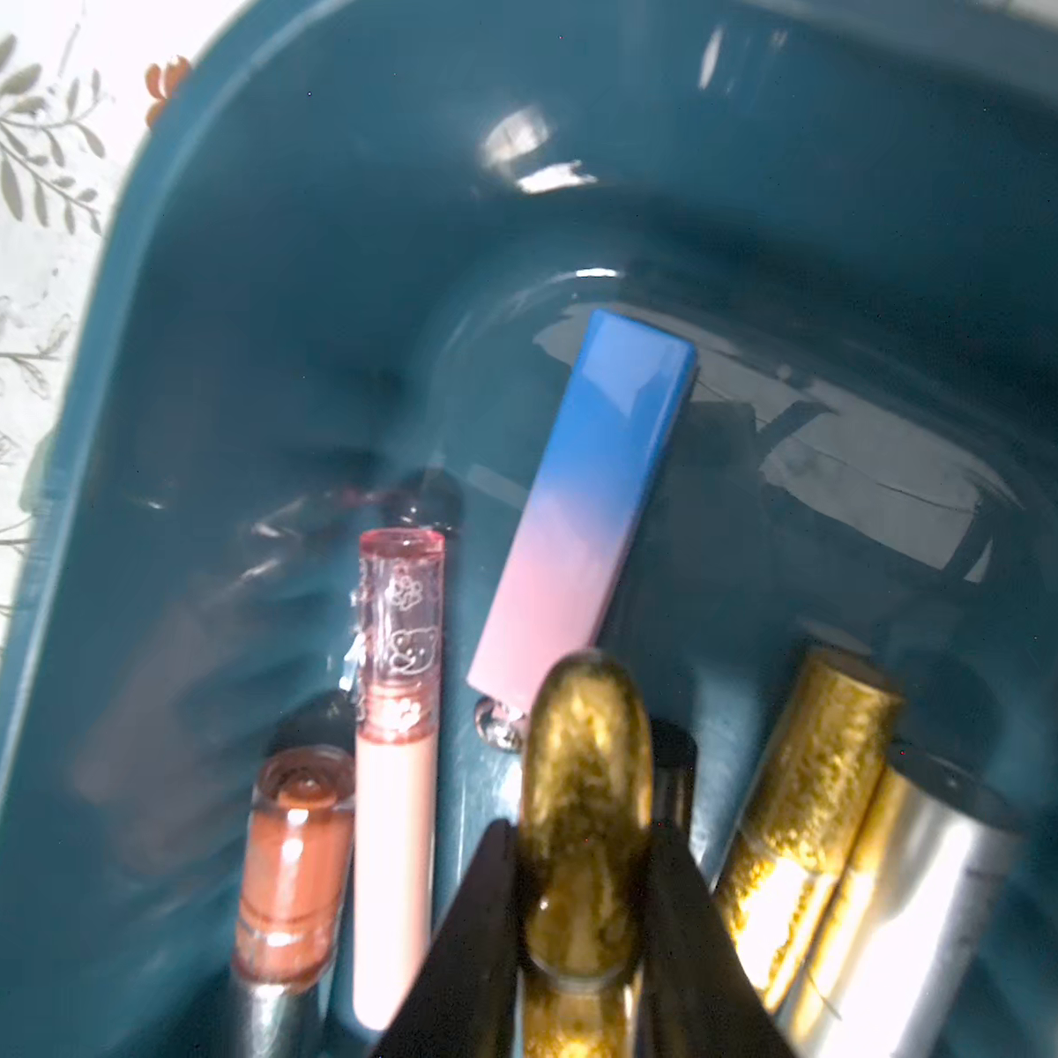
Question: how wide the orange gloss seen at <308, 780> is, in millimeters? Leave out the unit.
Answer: 21

